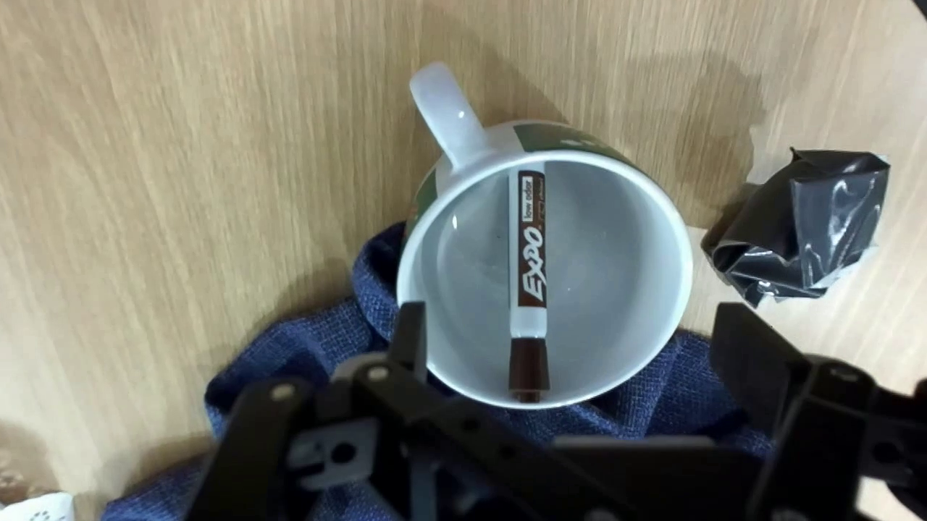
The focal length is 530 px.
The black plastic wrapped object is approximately 58 mm in width.
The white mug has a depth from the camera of 252 mm.
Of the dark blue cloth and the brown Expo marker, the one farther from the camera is the dark blue cloth.
